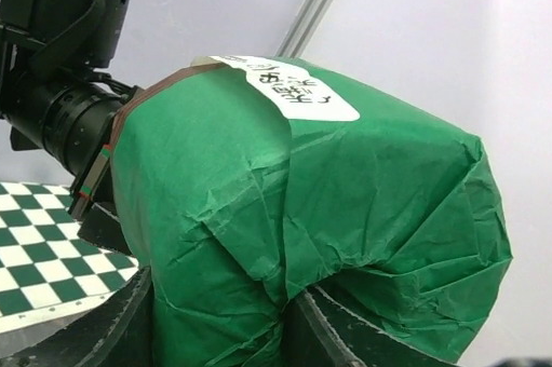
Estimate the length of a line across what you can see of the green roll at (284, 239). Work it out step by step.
True size ≈ 9.4 cm
Edges: (152, 271), (496, 189)
Size in pixels = √((496 − 152)² + (271 − 189)²) = 354 px
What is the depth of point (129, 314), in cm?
10.2
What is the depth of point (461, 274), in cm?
13.0
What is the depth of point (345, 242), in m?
0.116
